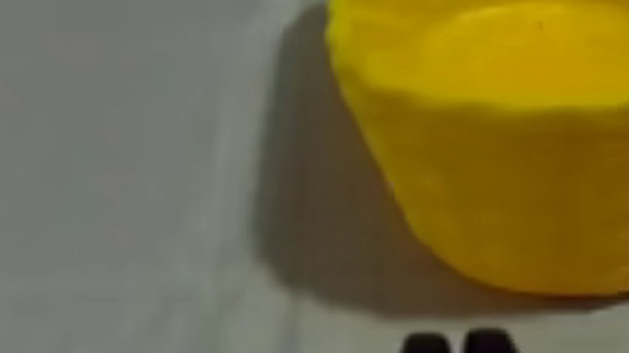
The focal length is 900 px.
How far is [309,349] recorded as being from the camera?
342 millimetres

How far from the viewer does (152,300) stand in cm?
37.1

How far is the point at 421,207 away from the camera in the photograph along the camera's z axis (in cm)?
32.3

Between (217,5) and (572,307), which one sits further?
(217,5)

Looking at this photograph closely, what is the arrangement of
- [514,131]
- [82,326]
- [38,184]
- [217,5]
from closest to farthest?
[514,131] < [82,326] < [38,184] < [217,5]

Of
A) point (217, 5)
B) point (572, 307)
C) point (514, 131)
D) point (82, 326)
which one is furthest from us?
point (217, 5)

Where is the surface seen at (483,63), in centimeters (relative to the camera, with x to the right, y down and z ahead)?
(8.6, -5.8, 45.1)

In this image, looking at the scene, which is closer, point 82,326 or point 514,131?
point 514,131

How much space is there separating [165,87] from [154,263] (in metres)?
0.126

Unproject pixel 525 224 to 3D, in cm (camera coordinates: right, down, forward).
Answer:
(7.3, 1.6, 30.4)

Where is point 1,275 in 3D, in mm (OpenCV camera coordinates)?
(-146, 45, 396)

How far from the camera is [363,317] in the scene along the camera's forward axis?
0.349 meters

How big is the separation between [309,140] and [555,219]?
15.9 centimetres

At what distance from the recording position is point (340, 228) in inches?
15.15

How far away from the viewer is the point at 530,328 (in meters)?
0.334

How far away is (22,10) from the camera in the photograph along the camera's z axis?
1.852ft

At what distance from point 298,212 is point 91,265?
0.314 feet

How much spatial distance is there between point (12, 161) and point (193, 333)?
162mm

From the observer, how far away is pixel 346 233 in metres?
0.383

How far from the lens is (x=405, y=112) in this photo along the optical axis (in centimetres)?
27.7

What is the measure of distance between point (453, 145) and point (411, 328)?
0.092 m

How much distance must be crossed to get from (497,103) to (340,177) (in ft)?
0.504

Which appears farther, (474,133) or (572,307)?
(572,307)
